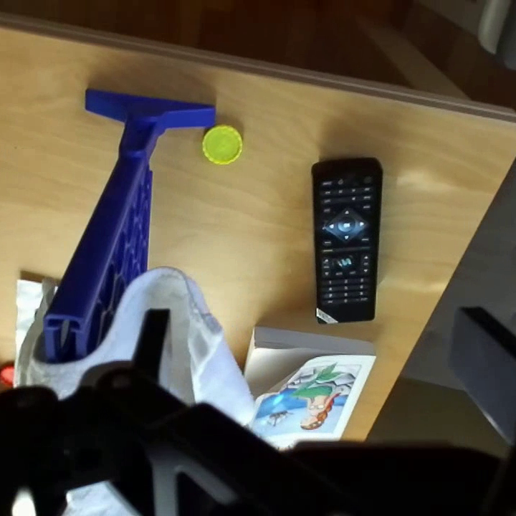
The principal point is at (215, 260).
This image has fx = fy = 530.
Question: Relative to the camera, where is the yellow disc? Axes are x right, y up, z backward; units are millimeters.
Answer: [4, 95, -426]

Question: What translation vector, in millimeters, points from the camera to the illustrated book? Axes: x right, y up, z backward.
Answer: [102, -147, -555]

